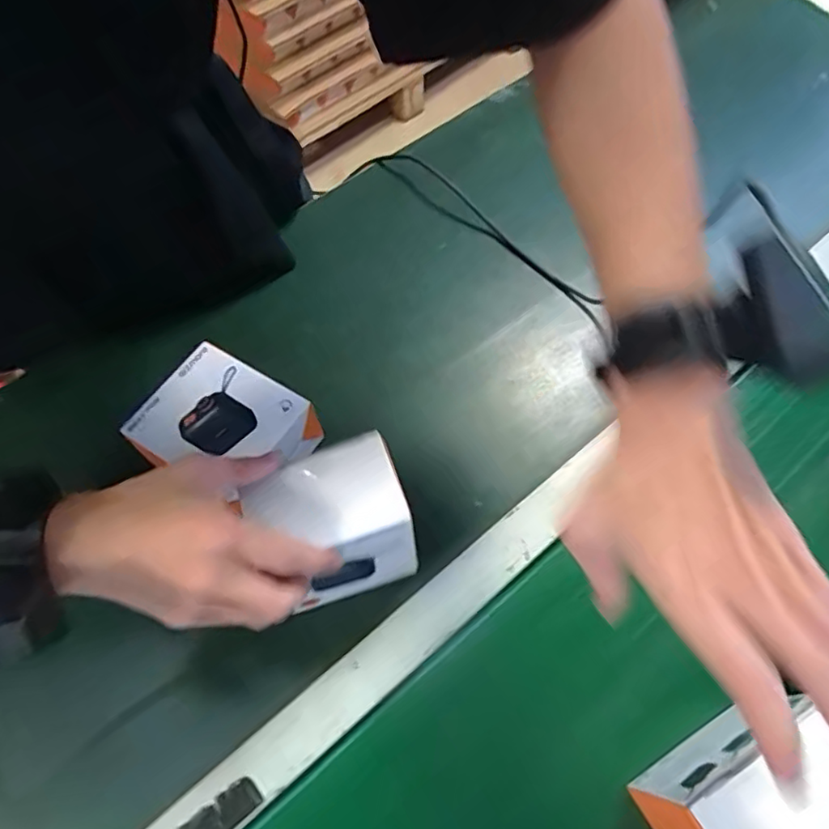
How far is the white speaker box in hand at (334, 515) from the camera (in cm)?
40.8
